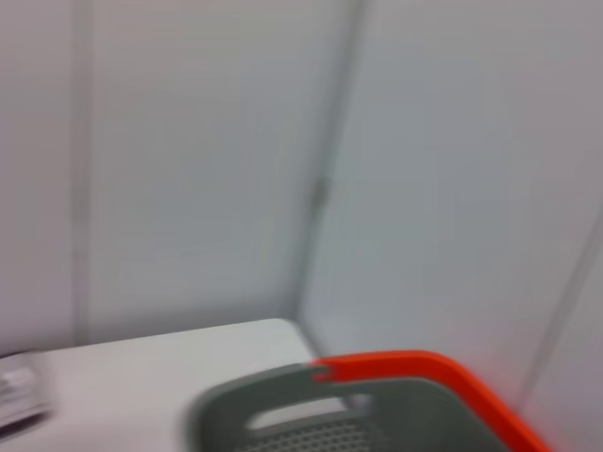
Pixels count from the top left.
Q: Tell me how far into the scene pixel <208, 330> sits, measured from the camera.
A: 789 millimeters
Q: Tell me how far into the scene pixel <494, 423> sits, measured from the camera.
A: 473 millimeters
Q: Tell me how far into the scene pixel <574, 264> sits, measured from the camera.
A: 426 millimeters
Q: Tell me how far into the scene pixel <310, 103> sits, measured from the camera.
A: 699 millimeters
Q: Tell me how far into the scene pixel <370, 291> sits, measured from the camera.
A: 686 millimeters
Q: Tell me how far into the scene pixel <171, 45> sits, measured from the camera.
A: 601 millimeters
